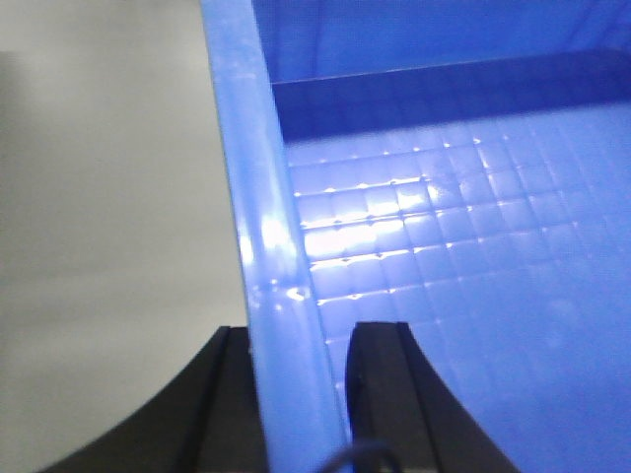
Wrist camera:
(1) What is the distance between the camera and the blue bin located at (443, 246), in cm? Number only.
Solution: 28.3
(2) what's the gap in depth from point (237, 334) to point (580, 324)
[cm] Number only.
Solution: 17.1
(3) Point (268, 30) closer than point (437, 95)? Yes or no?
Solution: Yes.
